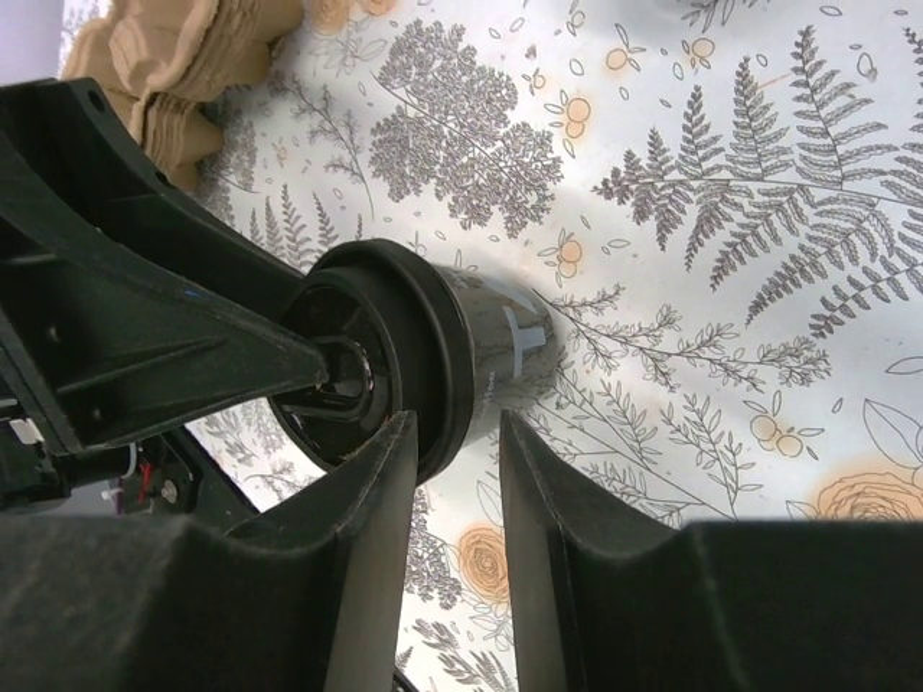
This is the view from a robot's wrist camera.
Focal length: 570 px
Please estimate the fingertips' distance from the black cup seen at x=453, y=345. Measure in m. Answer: About 0.033 m straight-line.
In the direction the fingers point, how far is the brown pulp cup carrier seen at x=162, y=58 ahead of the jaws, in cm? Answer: 25.6 cm along the approach axis.
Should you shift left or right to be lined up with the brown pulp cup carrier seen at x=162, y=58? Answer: Confirmed: left.
